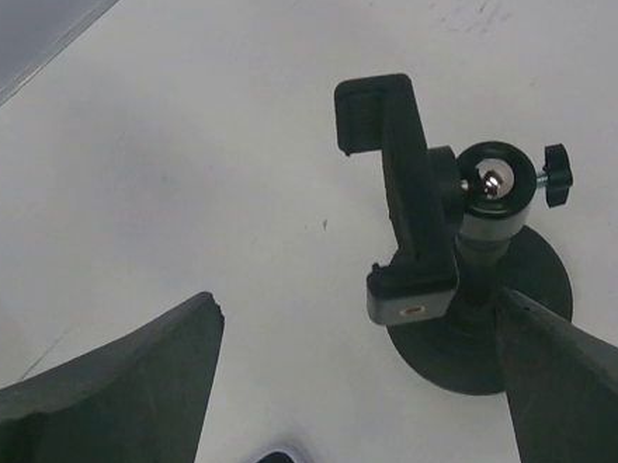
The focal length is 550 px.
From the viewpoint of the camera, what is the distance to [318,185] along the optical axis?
38.3 cm

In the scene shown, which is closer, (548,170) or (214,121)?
(548,170)

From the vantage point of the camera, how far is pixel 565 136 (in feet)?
1.151

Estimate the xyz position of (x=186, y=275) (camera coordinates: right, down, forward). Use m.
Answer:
(-0.083, 0.030, 0.384)

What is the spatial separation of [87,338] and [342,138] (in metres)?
0.280

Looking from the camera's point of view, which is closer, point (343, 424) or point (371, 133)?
point (371, 133)

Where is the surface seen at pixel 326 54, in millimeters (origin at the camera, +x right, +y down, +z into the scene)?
(14, -136, 422)

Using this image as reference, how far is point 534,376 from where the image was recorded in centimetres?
11.1

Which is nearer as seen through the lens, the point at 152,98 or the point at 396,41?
the point at 396,41

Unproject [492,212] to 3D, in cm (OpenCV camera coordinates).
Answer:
(5.7, -0.6, 16.6)

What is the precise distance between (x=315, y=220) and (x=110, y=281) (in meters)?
0.151

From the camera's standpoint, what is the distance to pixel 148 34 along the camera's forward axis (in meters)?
0.474

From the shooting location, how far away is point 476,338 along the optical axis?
308 millimetres

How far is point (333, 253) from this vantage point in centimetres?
36.3

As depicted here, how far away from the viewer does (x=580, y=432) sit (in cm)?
8.6

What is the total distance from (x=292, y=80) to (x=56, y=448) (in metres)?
0.376

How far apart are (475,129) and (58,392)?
33.5cm

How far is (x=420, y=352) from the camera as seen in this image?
318 mm

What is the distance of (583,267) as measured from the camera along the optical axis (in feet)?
1.045

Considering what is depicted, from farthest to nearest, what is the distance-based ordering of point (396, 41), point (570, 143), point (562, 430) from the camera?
point (396, 41)
point (570, 143)
point (562, 430)

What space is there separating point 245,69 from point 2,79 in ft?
0.823

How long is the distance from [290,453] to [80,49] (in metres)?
0.377

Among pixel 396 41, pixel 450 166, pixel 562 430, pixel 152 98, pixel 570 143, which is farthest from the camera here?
pixel 152 98
